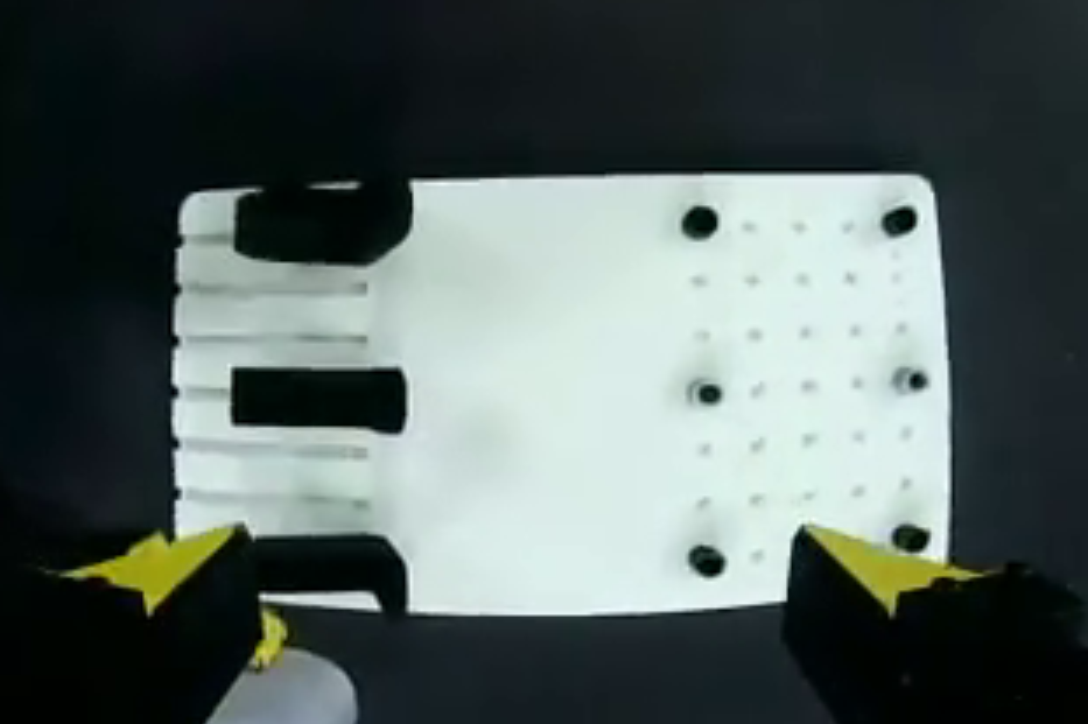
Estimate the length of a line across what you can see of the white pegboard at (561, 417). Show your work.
Real size ≈ 15.6 cm
Edges: (557, 179), (565, 613)
Apparent size = √((565 − 557)² + (613 − 179)²) = 434 px
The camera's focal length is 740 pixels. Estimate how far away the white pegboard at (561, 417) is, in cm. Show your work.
Depth = focal length × real size ÷ apparent size = 740 × 15.6 ÷ 434 = 26.6 cm
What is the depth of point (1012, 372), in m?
0.257
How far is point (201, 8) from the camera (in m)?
0.288
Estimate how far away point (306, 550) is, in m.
0.226
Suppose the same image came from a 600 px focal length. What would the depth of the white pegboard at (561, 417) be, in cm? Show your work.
Depth = focal length × real size ÷ apparent size = 600 × 15.6 ÷ 434 = 21.6 cm
